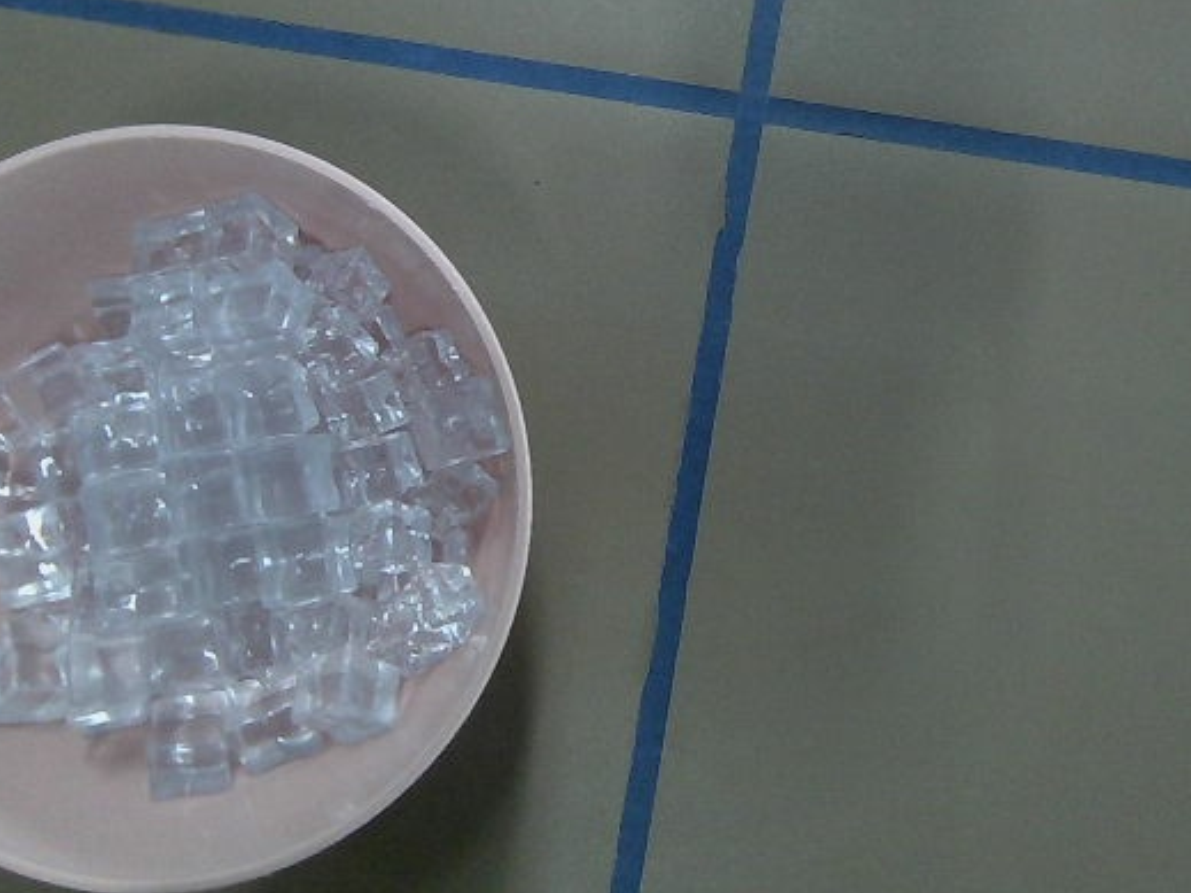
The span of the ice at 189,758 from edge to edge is 2.3 cm.
